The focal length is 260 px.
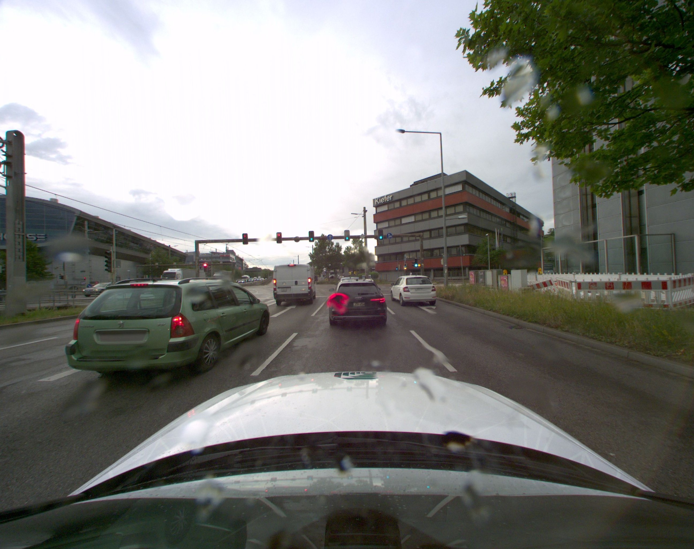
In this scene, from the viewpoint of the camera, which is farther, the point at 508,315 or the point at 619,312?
the point at 508,315

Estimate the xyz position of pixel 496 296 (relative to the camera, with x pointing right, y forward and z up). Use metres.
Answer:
(5.85, 10.50, -0.94)

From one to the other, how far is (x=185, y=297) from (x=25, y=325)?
33.8 ft

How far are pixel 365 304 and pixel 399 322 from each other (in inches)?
53.6

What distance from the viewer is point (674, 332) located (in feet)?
15.3

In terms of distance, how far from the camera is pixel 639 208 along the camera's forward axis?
715 inches

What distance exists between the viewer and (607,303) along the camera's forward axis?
7.01 metres

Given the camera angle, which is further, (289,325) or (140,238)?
(140,238)

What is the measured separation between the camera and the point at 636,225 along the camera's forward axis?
1797 centimetres

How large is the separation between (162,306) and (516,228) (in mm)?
79237

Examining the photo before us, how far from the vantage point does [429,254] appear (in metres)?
54.5

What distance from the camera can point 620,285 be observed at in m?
8.46

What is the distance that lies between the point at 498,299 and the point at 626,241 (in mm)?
15543

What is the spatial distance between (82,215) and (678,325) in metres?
77.7

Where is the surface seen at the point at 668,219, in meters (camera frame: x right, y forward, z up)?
(18.95, 15.53, 3.14)

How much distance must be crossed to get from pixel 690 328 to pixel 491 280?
36.8 ft

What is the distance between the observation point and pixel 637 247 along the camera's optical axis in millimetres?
15133

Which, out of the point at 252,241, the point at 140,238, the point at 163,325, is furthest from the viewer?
the point at 140,238

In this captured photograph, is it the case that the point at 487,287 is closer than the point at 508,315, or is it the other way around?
the point at 508,315

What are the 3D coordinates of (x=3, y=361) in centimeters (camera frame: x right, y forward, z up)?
(-672, 500, -168)

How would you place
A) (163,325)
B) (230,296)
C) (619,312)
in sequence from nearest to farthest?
(163,325) → (230,296) → (619,312)

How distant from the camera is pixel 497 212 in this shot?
59.5 meters

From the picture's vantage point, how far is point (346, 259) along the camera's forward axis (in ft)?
160
